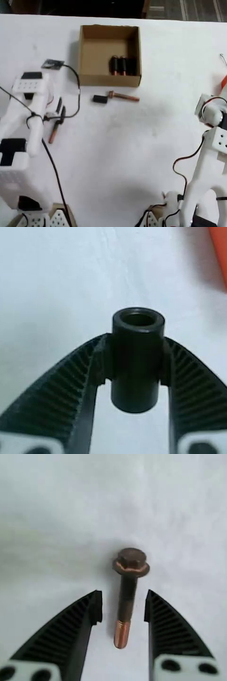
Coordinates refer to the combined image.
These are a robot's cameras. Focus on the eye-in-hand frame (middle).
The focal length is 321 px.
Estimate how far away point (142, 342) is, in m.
0.126
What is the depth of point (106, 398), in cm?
22.7
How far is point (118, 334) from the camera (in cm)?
12.9
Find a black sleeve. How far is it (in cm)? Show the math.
Position in the image: (138, 374)
Opposite edges: (136, 413), (141, 308)
Apparent size = sqrt((141 - 136)^2 + (413 - 308)^2) = 105 px
Real size ≈ 4.6 cm
Depth = focal length * real size / apparent size = 321 * 4.6 / 105 = 14.1 cm
